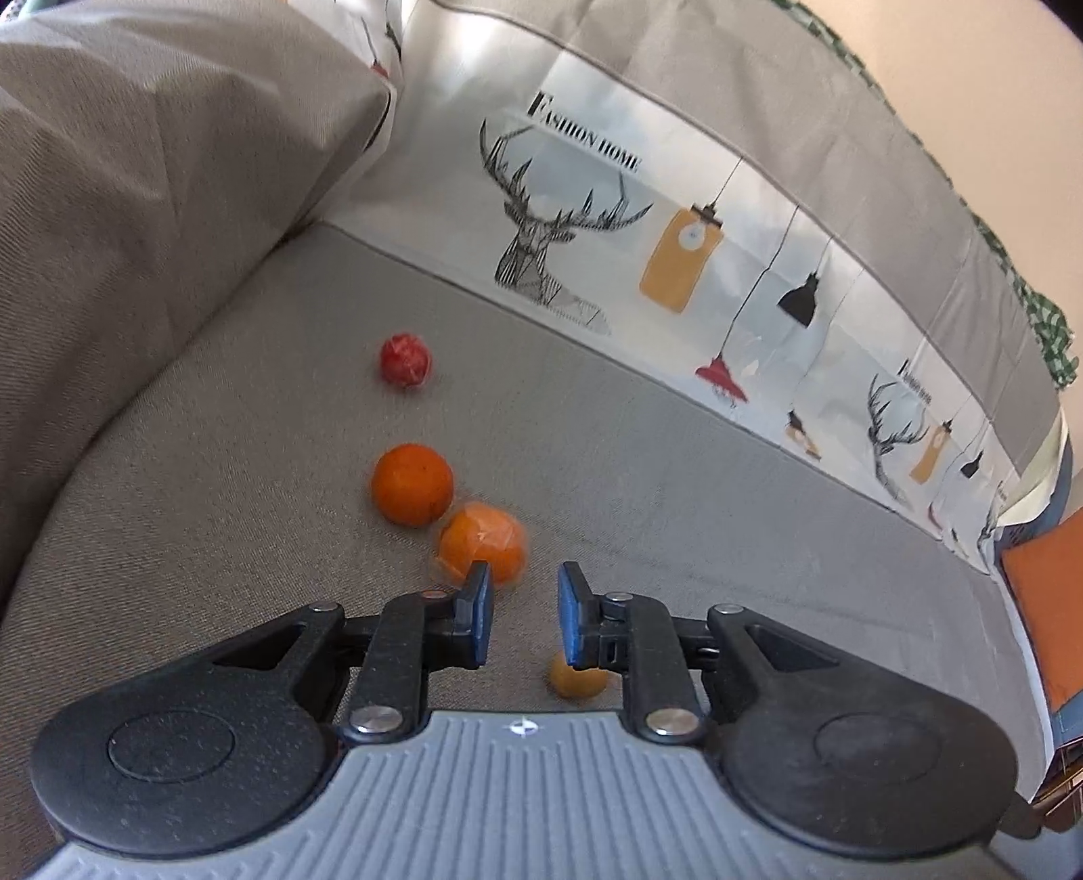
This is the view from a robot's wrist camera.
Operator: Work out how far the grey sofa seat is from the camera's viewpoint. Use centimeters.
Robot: 18.1
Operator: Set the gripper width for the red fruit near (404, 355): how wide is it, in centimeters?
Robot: 3.0
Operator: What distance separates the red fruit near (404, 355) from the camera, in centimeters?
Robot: 27.6
